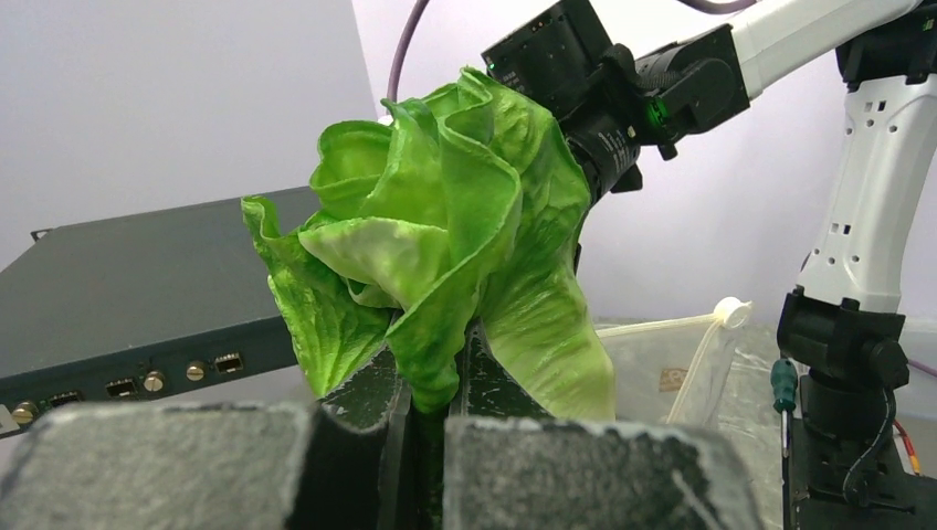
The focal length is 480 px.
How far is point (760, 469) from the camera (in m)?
0.453
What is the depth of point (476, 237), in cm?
10.3
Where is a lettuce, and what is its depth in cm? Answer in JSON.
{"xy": [440, 234], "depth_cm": 10.5}
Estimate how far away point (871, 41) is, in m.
0.380
